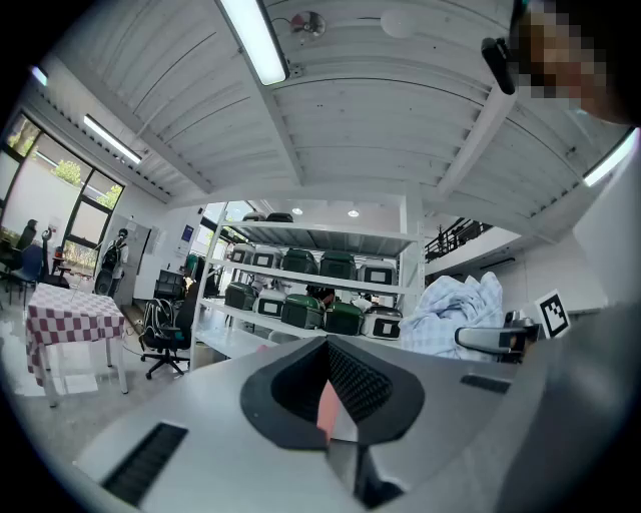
Work out how far the point at column 277, row 217 is from the camera's viewpoint. Report lengths in metres.
1.50 metres
Work out how far the point at column 214, row 166 is from the camera's viewpoint. Report lengths in metres.
1.90 metres
Work out how far the point at column 395, row 194 is from the camera's viewpoint. Report lengths in metres.
1.72 metres
Work out how far the point at column 307, row 149 is from the camera's viewpoint. Report lengths in metres.
1.56 metres
Work out how far the point at column 211, row 334 is from the camera's viewpoint. Report lengths in metres.
1.28 metres
Work out how far the point at column 208, row 346 is from the camera's viewpoint. Report lengths in metres.
1.40 metres
What's the length of the vector from the point at column 277, row 217 to the point at column 395, row 194? Report lengths in metres.
1.45 metres
What's the range from the camera to the point at column 337, row 254? Report lengths in metres.
1.24 metres
